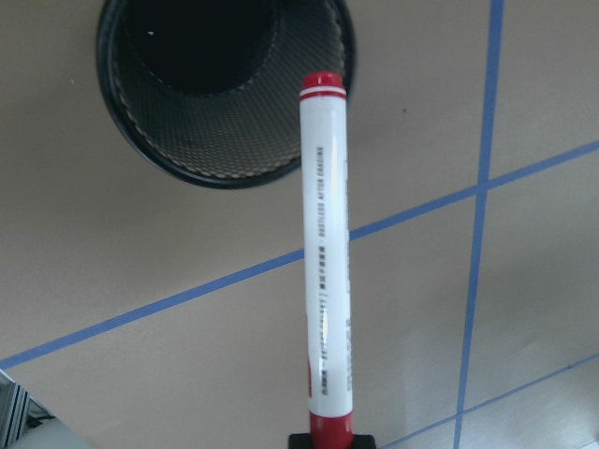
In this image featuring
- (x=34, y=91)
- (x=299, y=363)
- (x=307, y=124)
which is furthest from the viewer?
(x=299, y=363)

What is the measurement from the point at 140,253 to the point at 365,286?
0.656 ft

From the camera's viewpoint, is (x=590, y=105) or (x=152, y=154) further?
(x=590, y=105)

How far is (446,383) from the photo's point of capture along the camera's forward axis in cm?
55.5

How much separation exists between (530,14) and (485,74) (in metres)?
0.045

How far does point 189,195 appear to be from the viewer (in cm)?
29.6

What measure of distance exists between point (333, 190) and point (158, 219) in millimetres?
199

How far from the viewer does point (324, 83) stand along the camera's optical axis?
130 millimetres

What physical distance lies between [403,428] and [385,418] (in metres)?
0.056

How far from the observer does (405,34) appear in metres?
0.274

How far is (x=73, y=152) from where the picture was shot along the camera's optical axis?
0.258 metres

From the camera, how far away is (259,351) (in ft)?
1.350

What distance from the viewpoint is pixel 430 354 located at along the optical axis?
1.652 ft

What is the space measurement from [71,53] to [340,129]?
17.5 centimetres

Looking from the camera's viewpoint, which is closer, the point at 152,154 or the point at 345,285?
the point at 345,285

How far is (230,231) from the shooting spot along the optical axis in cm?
32.3

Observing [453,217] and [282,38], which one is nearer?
[282,38]

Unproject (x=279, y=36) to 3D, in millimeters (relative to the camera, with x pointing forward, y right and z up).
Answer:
(237, -11, 104)

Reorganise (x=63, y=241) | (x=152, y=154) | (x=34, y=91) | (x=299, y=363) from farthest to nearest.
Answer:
(x=299, y=363)
(x=63, y=241)
(x=34, y=91)
(x=152, y=154)

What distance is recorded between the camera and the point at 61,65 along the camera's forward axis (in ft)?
0.754

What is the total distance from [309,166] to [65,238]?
22.3 cm

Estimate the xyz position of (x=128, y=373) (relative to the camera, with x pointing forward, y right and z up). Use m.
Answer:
(0.379, -0.149, -0.129)

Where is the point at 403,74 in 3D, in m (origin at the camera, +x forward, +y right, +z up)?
(0.290, 0.069, 0.101)
